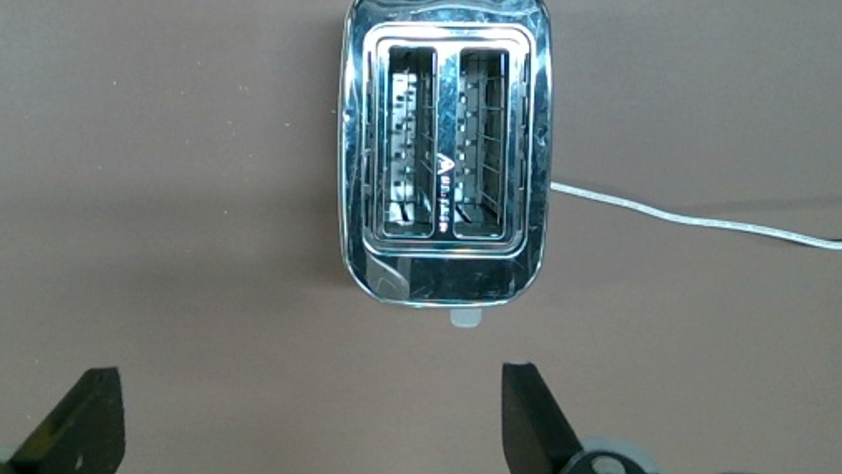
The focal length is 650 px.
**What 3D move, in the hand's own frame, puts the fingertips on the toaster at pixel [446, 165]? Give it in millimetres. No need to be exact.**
80 mm to the right, 8 mm up and 303 mm forward

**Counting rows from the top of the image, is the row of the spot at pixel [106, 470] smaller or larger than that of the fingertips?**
larger

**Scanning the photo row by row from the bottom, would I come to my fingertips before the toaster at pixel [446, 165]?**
yes

